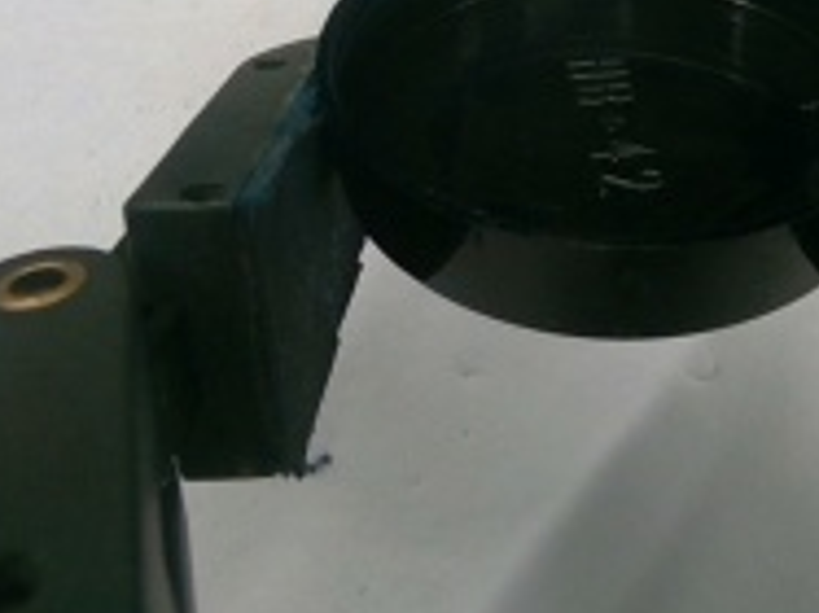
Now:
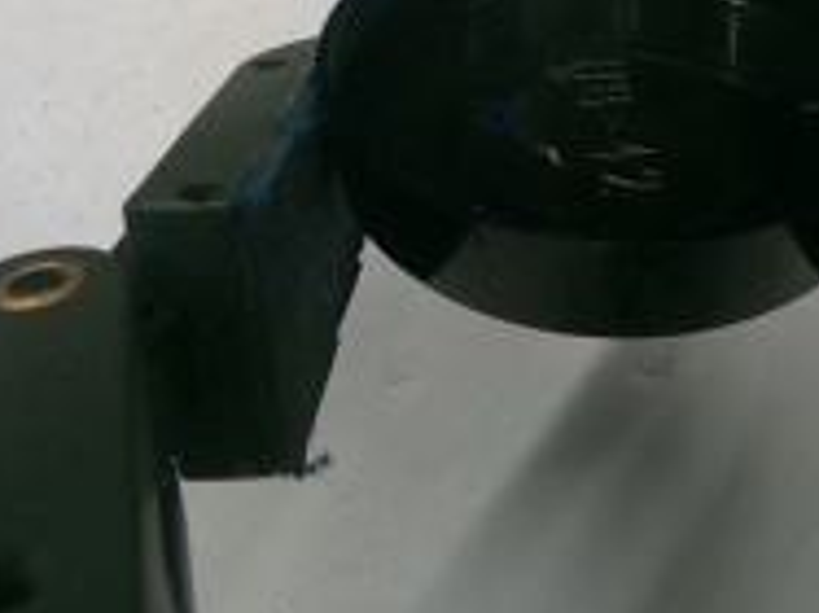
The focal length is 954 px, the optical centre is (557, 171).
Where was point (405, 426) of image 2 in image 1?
[471, 416]
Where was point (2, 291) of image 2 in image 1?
on the gripper
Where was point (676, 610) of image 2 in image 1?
[722, 593]
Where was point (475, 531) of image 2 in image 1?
[535, 514]
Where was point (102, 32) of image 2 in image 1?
[193, 47]
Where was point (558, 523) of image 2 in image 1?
[613, 509]
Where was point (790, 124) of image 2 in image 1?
on the gripper
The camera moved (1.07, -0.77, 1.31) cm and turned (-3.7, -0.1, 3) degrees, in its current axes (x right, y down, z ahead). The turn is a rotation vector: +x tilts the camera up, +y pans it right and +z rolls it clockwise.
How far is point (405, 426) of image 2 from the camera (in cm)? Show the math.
Match in image 1: (471, 416)
Lens distortion: small
Corrected for the turn = (471, 416) rotated by (3.7, 0.1, -3) degrees = (485, 355)
Disparity in x = 485 - 405 = 80 px
Pixels from centre = 485 - 557 = -72 px
Depth = (focal length * move right - pixels from centre * move ahead) / disparity = (954 * 1.07 - (-72) * 1.31) / 80 = (1020.78 - (-94.32)) / 80 = 1115.1 / 80 = 13.9 cm
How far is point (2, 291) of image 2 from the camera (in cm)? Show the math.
Match in image 1: it moves with the camera, so can't triangulate
Depth by eye: about 6.9 cm
